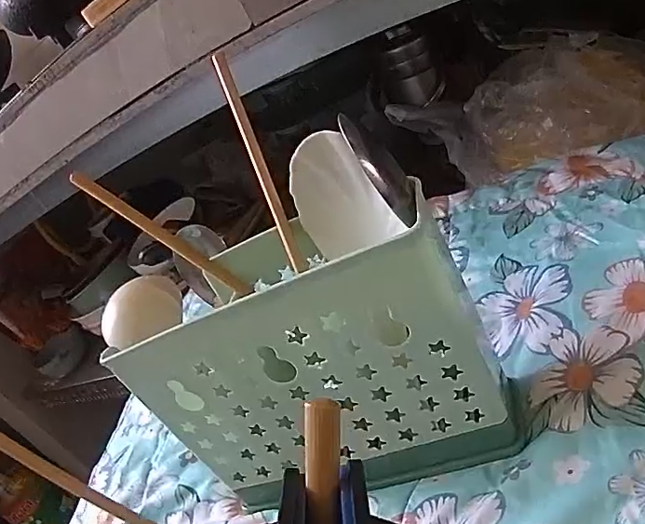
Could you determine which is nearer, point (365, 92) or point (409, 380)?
point (409, 380)

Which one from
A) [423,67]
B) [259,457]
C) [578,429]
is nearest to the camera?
[578,429]

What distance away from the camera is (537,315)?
329 mm

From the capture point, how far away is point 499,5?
73.6cm

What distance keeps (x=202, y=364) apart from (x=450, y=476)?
141 millimetres

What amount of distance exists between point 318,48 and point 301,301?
9.53 inches

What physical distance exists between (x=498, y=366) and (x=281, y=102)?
657mm

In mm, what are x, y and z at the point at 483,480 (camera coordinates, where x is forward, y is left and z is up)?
(265, -82, -108)

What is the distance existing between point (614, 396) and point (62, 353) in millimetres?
953

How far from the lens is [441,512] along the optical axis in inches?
10.40

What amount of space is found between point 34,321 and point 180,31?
0.92 metres

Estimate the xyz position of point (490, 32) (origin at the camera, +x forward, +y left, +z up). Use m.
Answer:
(0.737, -0.233, 0.329)

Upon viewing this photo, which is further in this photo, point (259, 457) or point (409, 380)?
point (259, 457)

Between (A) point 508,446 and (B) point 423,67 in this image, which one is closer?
(A) point 508,446

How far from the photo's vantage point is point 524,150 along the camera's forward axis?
51.2 centimetres

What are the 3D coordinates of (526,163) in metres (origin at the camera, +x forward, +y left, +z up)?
(0.514, -0.191, 0.097)

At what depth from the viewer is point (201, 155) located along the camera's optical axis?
976 millimetres

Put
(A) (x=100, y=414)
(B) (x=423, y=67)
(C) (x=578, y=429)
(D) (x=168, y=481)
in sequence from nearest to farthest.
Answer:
(C) (x=578, y=429) → (D) (x=168, y=481) → (B) (x=423, y=67) → (A) (x=100, y=414)

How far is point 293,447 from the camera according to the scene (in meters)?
0.30

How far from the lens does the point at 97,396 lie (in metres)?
0.95

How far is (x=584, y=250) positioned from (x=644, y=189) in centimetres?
7.8

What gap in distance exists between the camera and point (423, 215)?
0.23 metres

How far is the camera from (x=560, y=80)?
1.545 feet
